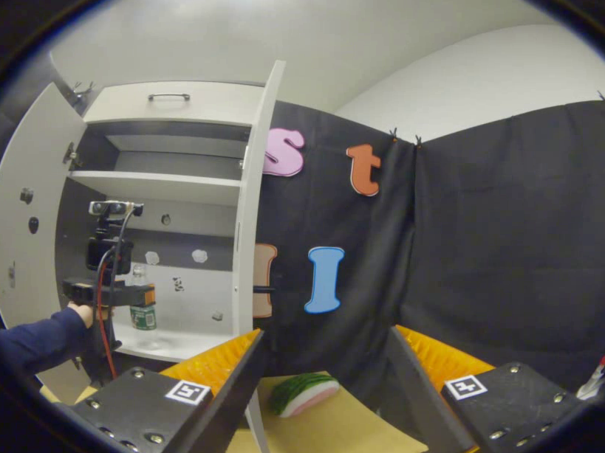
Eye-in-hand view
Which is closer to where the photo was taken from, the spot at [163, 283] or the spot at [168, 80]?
The spot at [168, 80]
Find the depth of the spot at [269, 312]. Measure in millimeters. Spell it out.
Eight hundred forty-seven millimetres
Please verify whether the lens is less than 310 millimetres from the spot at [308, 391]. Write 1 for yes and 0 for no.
0
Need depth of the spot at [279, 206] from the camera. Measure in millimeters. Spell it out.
Eight hundred eighty-seven millimetres
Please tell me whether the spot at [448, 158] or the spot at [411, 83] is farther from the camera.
The spot at [411, 83]
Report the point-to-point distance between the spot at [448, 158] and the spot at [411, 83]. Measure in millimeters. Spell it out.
Nine hundred fifty-one millimetres
